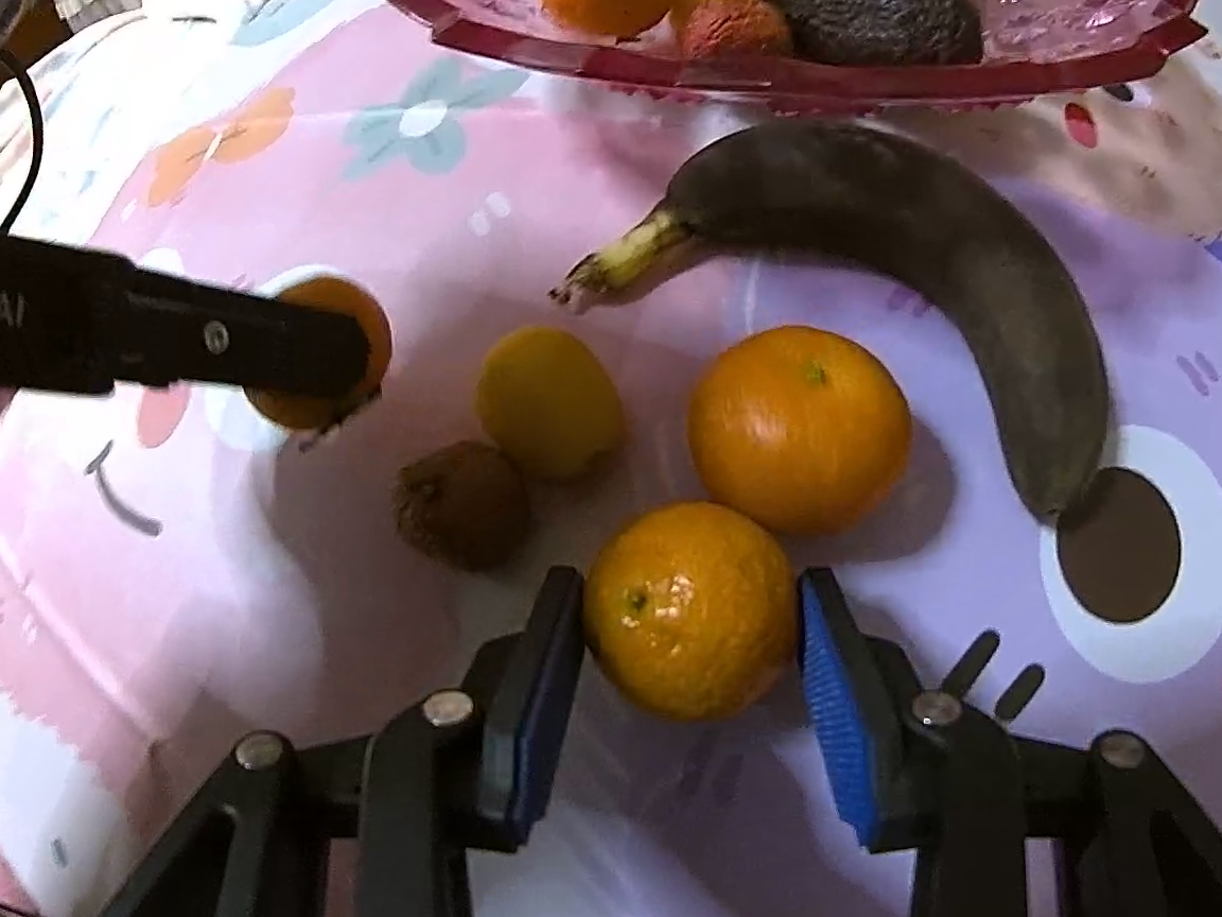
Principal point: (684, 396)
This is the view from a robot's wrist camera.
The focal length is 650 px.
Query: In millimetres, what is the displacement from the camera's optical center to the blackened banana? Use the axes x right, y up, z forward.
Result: (63, 41, 144)
